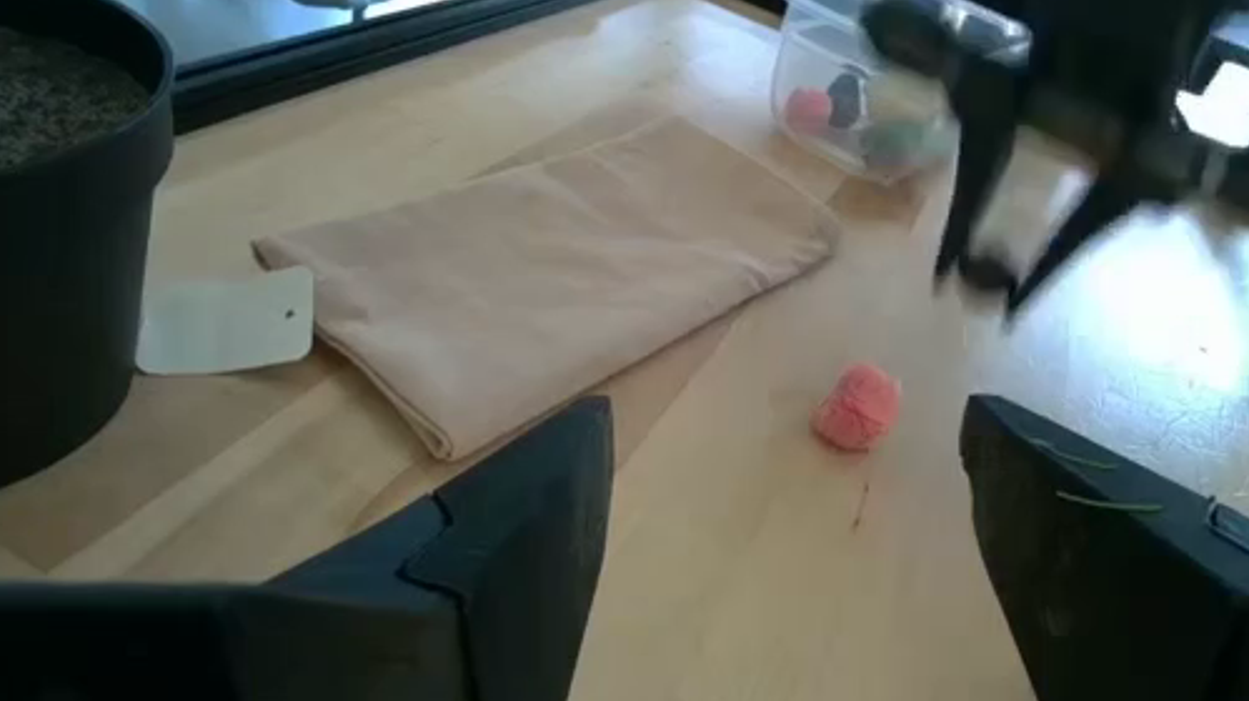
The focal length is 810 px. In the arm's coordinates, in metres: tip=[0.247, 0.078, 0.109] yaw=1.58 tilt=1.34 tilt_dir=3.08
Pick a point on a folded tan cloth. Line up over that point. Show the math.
Folded tan cloth: pixel (566, 261)
Going straight down, the gripper lands: below the picture
Offset right in the picture ≈ -0.033 m
Offset up in the picture ≈ 0.194 m
Picture right, in the arm's axes = (cos(yaw), sin(yaw)) = (cos(1.58), sin(1.58)) = (-0.009, 1.000)
Picture up, in the arm's axes = (-sin(yaw), cos(yaw)) = (-1.000, -0.009)
Move = offset right × picture right + offset up × picture up = -0.033 × (-0.009, 1.000) + 0.194 × (-1.000, -0.009) = (-0.194, -0.035) m
Target = tip + move = (0.247, 0.078) + (-0.194, -0.035) = (0.053, 0.043) m
Distance to move = √((-0.194)² + (-0.035)²) = 0.197 m
Lined up before the move (within 0.02 m)? 0.197 ≥ 0.02, so no
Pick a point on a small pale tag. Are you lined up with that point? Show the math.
Small pale tag: pixel (226, 324)
Going straight down, the gripper lands: below the picture
Offset right in the picture ≈ -0.129 m
Offset up in the picture ≈ 0.119 m
Picture right, in the arm's axes = (cos(yaw), sin(yaw)) = (cos(1.58), sin(1.58)) = (-0.009, 1.000)
Picture up, in the arm's axes = (-sin(yaw), cos(yaw)) = (-1.000, -0.009)
Move = offset right × picture right + offset up × picture up = -0.129 × (-0.009, 1.000) + 0.119 × (-1.000, -0.009) = (-0.118, -0.130) m
Target = tip + move = (0.247, 0.078) + (-0.118, -0.130) = (0.129, -0.052) m
Distance to move = √((-0.118)² + (-0.130)²) = 0.176 m
Lined up (within 0.02 m)? 0.176 ≥ 0.02, so no
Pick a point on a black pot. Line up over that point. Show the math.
Black pot: pixel (1, 211)
Going straight down, the gripper lands: below the picture
Offset right in the picture ≈ -0.138 m
Offset up in the picture ≈ 0.055 m
Picture right, in the arm's axes = (cos(yaw), sin(yaw)) = (cos(1.58), sin(1.58)) = (-0.009, 1.000)
Picture up, in the arm's axes = (-sin(yaw), cos(yaw)) = (-1.000, -0.009)
Move = offset right × picture right + offset up × picture up = -0.138 × (-0.009, 1.000) + 0.055 × (-1.000, -0.009) = (-0.054, -0.138) m
Target = tip + move = (0.247, 0.078) + (-0.054, -0.138) = (0.193, -0.060) m
Distance to move = √((-0.054)² + (-0.138)²) = 0.148 m
Lined up before the move (within 0.02 m)? 0.148 ≥ 0.02, so no
